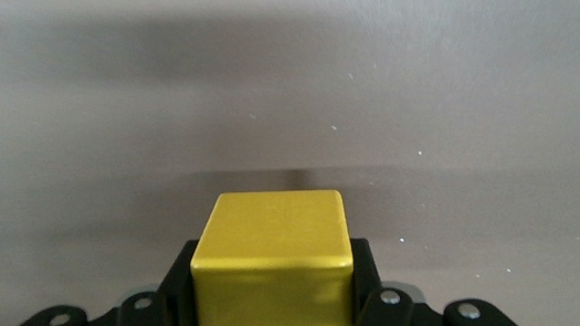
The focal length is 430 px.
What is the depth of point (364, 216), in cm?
21.2
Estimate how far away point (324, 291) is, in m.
0.128
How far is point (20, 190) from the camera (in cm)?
20.9
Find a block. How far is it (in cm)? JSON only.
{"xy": [272, 264], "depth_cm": 12.8}
